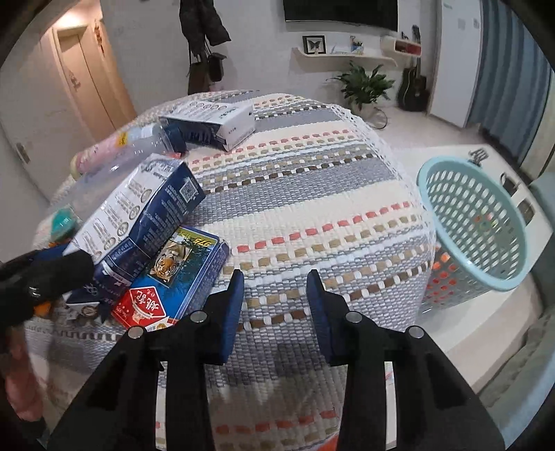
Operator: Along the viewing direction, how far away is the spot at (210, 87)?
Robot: 47.7 inches.
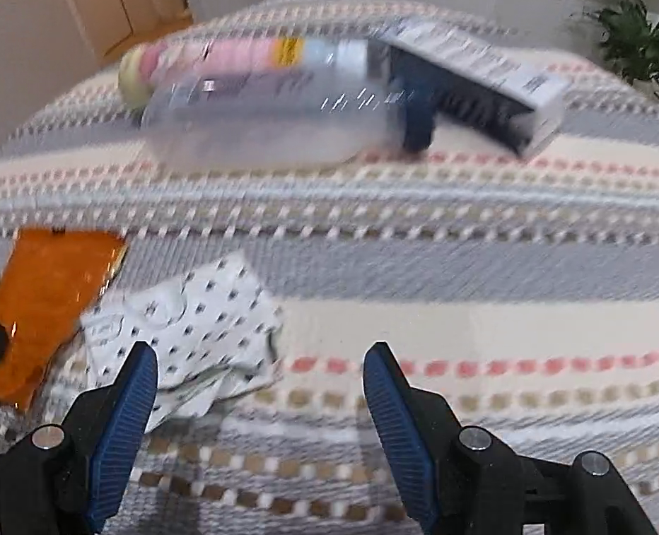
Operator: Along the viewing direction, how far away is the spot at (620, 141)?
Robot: 9.6 inches.
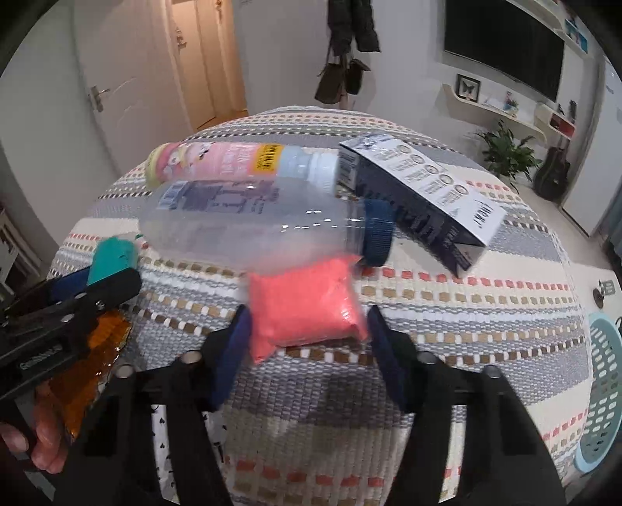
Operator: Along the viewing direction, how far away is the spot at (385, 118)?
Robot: 56.5 inches.
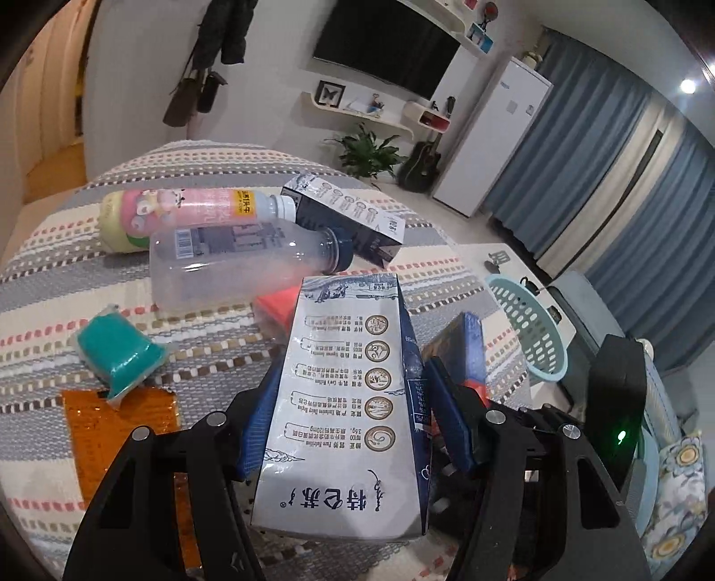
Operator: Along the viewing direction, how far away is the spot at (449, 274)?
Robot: 13.3 inches.
